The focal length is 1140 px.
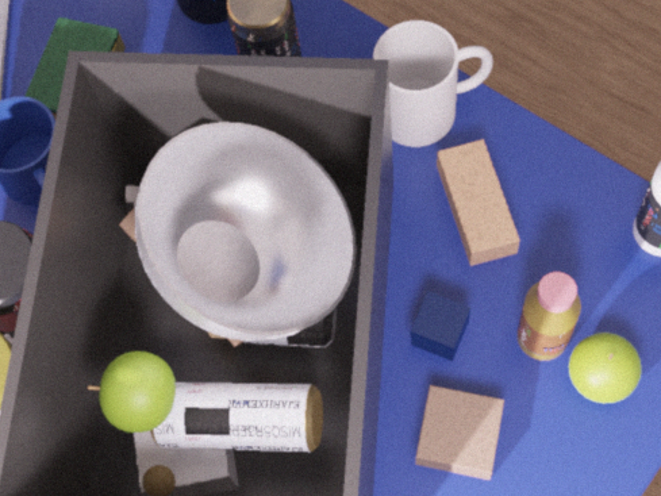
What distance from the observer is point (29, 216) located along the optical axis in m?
1.116

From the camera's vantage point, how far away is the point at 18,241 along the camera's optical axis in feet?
3.140

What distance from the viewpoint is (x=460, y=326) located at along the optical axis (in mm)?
1001

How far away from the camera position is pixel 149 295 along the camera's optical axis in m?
1.072

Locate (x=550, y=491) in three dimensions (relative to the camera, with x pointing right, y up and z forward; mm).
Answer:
(188, -207, 982)

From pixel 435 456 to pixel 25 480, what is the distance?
13.35 inches

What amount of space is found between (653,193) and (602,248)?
0.099m

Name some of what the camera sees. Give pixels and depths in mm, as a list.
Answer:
- block [439, 326]: 1002 mm
- ball [158, 481]: 920 mm

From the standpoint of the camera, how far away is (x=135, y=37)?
3.892 feet

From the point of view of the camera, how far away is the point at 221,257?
0.929m

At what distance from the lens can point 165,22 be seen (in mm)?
1190

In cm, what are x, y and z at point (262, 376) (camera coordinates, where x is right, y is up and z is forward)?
(-6.1, -11.6, 103.5)

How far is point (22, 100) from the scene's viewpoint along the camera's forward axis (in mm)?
1082
